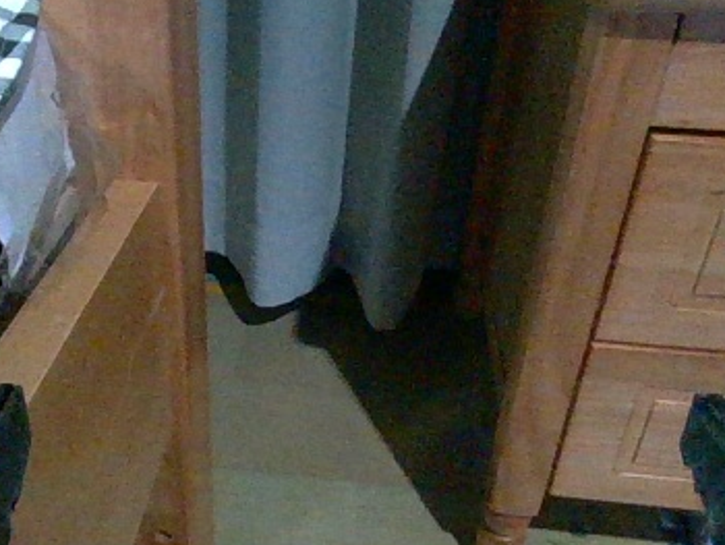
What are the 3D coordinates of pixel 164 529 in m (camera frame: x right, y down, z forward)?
(-0.128, 0.166, 0.527)

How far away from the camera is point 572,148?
45.7 cm

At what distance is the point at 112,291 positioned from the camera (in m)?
0.336

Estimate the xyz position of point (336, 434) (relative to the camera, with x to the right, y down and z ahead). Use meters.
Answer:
(-0.026, 0.155, 0.804)

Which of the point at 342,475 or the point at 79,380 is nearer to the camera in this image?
the point at 79,380

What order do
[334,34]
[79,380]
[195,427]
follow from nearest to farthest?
1. [79,380]
2. [195,427]
3. [334,34]

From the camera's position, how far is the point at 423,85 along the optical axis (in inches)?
30.70

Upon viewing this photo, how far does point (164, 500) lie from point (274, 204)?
405 millimetres

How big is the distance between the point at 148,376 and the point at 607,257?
0.269 m

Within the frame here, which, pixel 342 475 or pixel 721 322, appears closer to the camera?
pixel 721 322

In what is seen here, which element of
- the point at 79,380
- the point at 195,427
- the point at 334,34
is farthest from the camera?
the point at 334,34

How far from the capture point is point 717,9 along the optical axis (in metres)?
0.406

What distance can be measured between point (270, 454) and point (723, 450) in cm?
70.6

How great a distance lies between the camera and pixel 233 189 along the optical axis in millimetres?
881

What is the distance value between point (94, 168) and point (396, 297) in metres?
0.568

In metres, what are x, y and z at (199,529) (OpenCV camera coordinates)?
(-0.110, 0.174, 0.555)

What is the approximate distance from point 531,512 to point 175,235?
382mm

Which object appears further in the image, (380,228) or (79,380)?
(380,228)

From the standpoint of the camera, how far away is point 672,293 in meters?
0.505

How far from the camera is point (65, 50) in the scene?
0.349 meters

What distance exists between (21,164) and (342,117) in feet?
1.812

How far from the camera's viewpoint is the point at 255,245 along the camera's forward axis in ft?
2.921

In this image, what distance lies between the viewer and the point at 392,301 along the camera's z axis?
36.27 inches
